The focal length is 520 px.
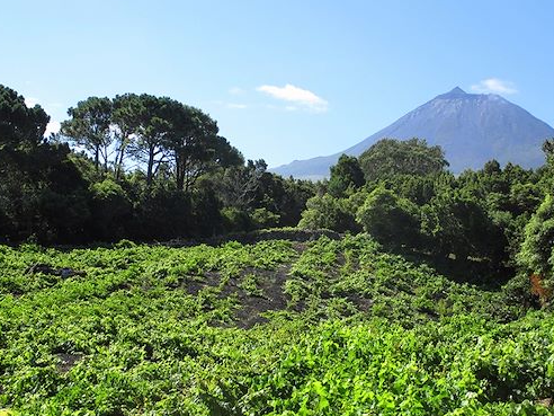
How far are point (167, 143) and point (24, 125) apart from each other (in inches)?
377

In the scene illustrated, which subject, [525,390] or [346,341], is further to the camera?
[346,341]

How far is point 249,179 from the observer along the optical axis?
38.0 metres

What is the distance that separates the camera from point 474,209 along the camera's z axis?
2282cm

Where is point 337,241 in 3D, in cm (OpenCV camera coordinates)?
(297, 166, 2549)

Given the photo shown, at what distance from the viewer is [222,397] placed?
192 inches

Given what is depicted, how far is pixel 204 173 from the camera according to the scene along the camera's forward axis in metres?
37.2

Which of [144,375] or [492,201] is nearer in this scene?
[144,375]

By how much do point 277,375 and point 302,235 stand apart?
22273 millimetres

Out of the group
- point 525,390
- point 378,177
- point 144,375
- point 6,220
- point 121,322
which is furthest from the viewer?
point 378,177

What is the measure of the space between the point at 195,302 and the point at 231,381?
29.5ft

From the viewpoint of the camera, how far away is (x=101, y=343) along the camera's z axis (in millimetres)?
9820

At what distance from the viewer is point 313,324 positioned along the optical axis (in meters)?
13.1

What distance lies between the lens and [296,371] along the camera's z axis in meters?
5.22

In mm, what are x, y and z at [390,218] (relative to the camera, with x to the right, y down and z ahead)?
(5366, 481, 24440)

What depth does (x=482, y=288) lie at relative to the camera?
20.1 m

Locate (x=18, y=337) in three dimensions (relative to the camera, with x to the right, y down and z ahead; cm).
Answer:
(-467, 234, 953)

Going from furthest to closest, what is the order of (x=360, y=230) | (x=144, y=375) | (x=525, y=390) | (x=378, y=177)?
(x=378, y=177), (x=360, y=230), (x=144, y=375), (x=525, y=390)

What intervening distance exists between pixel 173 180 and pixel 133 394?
3007 cm

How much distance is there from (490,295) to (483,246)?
15.8ft

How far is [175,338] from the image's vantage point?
9.80 meters

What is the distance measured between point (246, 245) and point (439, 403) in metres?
21.7
